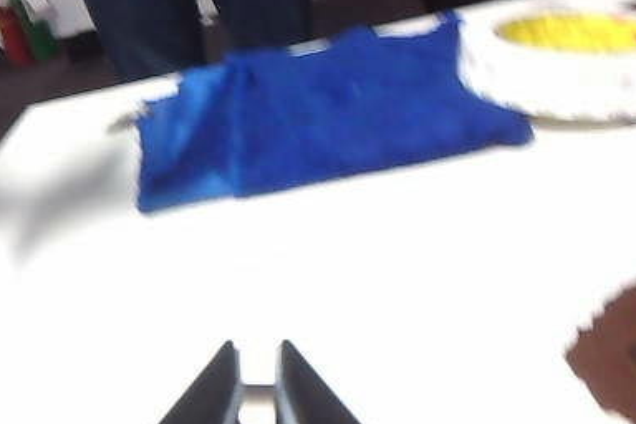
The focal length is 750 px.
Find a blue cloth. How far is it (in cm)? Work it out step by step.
Location: (269, 120)
Edge pixels: (141, 142), (460, 82)
Size in pixels = √((460 - 141)² + (142 - 82)²) = 325 px
Actual size ≈ 20.2 cm
Distance from the camera = focal length × actual size / size in pixels = 750 × 20.2 / 325 = 46.6 cm
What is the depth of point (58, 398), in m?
0.288
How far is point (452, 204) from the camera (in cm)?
34.2
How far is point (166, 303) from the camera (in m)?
0.324
